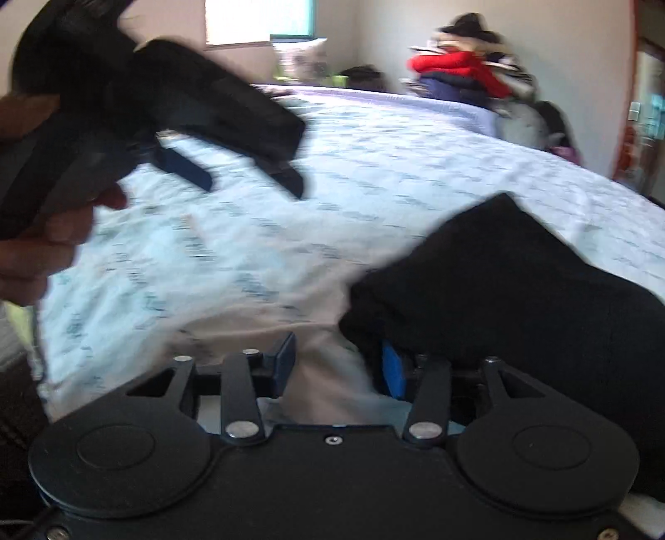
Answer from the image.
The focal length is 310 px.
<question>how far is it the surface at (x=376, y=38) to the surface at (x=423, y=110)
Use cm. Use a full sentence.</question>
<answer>The distance separating the surface at (x=376, y=38) and the surface at (x=423, y=110) is roughly 212.5 centimeters.</answer>
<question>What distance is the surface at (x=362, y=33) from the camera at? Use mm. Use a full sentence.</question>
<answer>From where the picture was taken, the surface at (x=362, y=33) is about 2509 millimeters away.</answer>
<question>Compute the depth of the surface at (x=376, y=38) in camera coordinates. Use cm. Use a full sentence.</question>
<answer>Measured from the camera, the surface at (x=376, y=38) is 245.2 centimeters away.</answer>
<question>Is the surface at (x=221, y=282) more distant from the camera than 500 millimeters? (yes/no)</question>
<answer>No</answer>
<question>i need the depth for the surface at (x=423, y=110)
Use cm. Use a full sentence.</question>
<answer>In camera coordinates, the surface at (x=423, y=110) has a depth of 111.9 centimeters.</answer>
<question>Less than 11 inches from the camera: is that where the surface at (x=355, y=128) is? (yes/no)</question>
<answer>No</answer>
